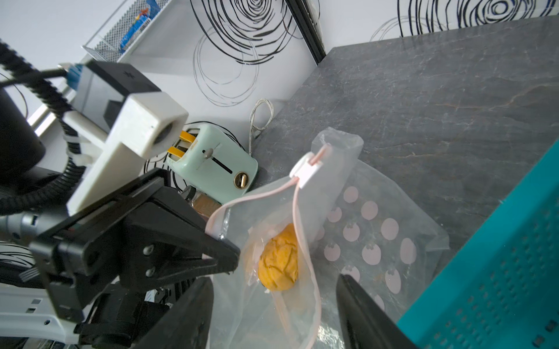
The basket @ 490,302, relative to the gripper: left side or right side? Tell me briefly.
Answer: With the gripper as reference, the basket @ 490,302 sits to the right.
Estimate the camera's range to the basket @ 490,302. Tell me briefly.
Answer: In camera coordinates, the basket @ 490,302 has a depth of 5.4 in.
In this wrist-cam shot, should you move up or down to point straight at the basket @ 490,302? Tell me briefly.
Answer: To point right at the basket @ 490,302, the image-frame shift for the gripper is down.
